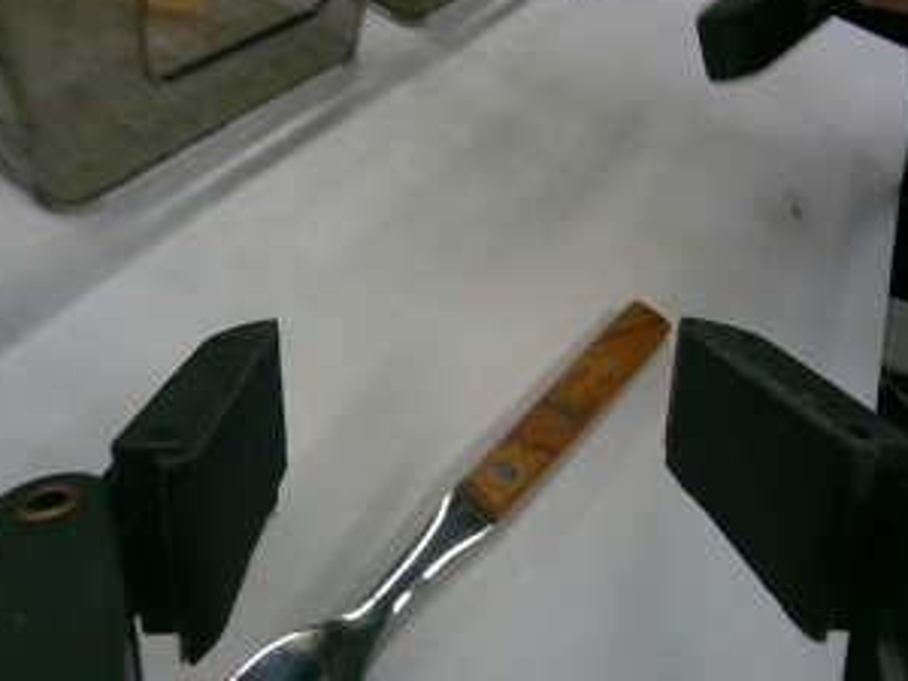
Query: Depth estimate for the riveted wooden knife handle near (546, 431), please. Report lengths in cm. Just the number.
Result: 17.4
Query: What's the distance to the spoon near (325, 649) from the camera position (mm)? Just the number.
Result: 137
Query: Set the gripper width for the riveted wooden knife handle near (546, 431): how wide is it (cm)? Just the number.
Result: 1.4
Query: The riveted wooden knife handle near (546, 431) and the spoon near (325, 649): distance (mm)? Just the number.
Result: 75
